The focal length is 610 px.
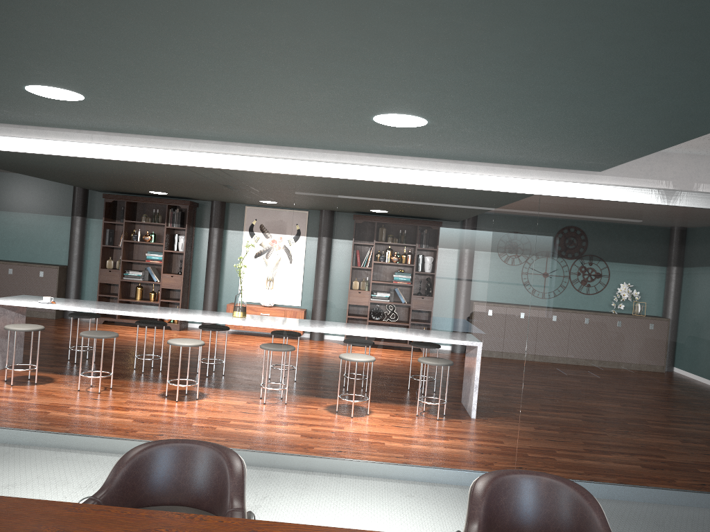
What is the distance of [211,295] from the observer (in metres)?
9.57

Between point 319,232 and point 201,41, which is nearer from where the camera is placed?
point 201,41

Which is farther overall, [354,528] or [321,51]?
[354,528]

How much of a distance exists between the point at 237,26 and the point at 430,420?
2.85 m

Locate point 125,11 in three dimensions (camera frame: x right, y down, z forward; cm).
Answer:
(-64, -71, 171)

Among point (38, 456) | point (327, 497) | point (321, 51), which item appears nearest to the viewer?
point (321, 51)

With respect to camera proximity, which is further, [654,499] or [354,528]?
[654,499]

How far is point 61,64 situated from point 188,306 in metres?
7.72

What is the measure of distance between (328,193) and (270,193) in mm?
3553

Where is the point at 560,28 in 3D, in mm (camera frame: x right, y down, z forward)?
(523, -606, 1564)

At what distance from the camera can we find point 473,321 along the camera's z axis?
390 cm

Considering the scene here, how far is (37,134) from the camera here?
12.6 ft

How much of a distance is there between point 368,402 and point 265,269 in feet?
19.9

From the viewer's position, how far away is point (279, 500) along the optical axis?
11.3ft

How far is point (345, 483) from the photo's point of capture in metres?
3.77

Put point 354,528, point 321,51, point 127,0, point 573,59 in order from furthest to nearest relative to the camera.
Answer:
point 354,528
point 321,51
point 573,59
point 127,0

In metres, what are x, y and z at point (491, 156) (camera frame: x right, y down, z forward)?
(0.78, -0.63, 3.54)

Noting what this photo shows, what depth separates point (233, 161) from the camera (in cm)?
389

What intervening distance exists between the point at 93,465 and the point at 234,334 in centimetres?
577

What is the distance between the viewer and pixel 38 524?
1473mm

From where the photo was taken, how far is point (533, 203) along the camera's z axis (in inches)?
152

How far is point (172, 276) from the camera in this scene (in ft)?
32.0

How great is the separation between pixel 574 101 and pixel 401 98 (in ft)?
2.10
